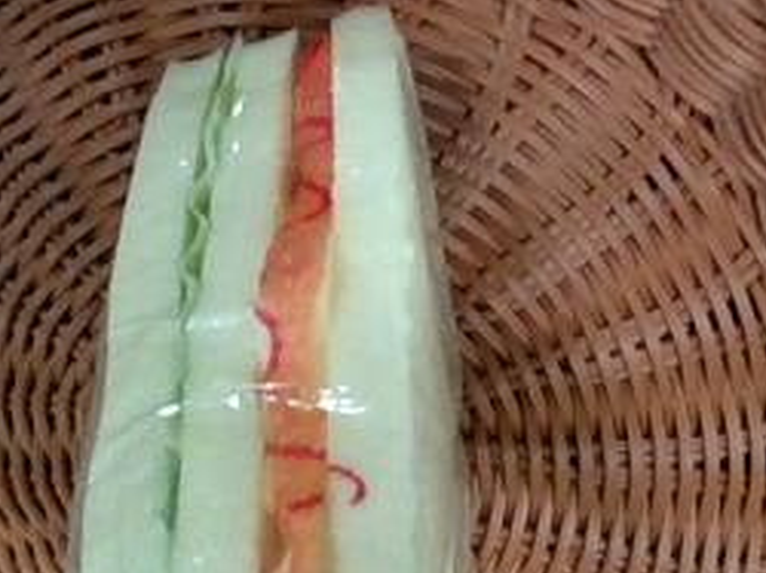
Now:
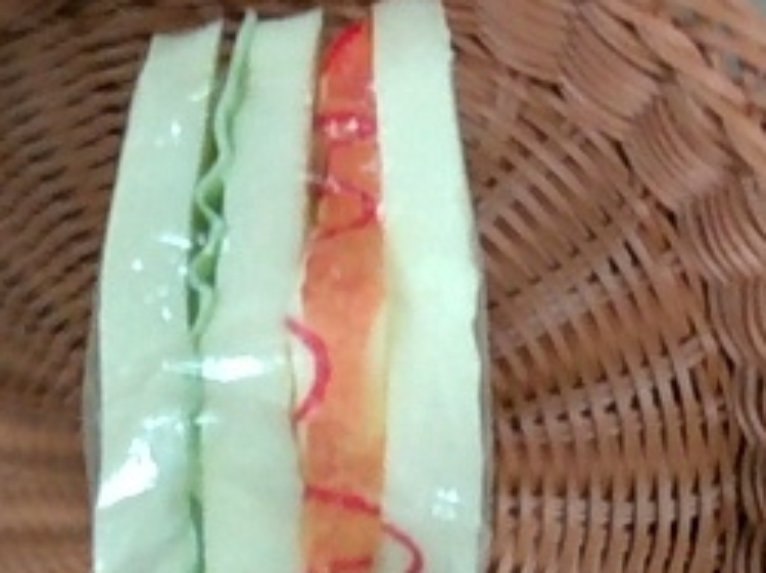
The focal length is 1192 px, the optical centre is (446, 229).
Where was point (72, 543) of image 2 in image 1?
hidden
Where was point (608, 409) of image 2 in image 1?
[663, 338]
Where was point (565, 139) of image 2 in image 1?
[584, 51]
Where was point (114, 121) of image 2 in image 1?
[97, 89]
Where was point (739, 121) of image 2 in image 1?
out of view
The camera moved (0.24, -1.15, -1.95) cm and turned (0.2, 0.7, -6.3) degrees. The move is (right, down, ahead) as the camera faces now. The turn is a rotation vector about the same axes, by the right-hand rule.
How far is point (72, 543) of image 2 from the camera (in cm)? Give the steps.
Match in image 1: hidden, so can't triangulate
Depth by eye ≈ 27.9 cm
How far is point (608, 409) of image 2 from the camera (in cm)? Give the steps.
Match in image 1: (663, 338)
Lens distortion: small
Without the rotation = (663, 338) rotated by (-0.2, -0.7, 6.3) degrees = (635, 364)
Shift in y = 364 − 409 = -45 px
Pixels from centre = 364 − 229 = 135 px
Depth = (focal length × move down − pixels from centre × move ahead) ÷ shift = (1192 × (-1.15) − 135 × (-1.95)) ÷ (-45) = (-1370.8 − (-263.25)) ÷ (-45) = -1107.55 ÷ (-45) = 24.6 cm
